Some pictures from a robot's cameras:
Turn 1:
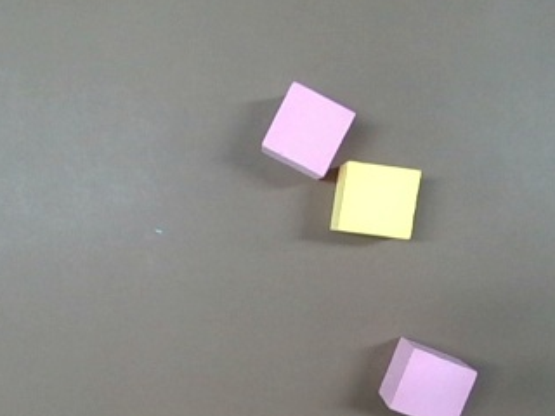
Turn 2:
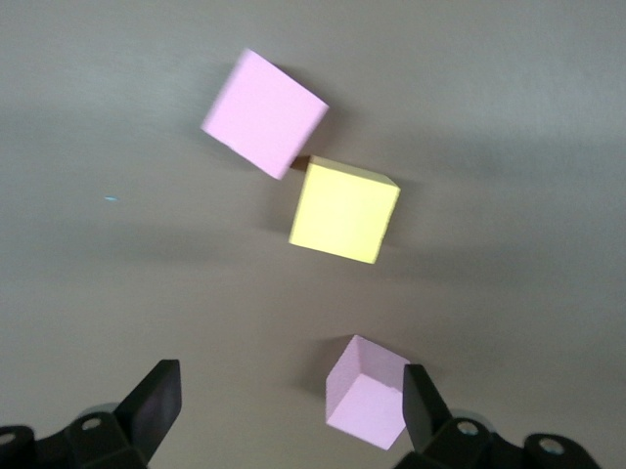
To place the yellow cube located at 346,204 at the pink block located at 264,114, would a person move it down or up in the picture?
up

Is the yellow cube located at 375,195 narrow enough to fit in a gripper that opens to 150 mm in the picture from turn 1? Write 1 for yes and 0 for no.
1

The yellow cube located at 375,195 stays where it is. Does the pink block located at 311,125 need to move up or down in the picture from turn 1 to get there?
down

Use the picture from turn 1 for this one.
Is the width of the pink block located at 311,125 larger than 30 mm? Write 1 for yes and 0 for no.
1

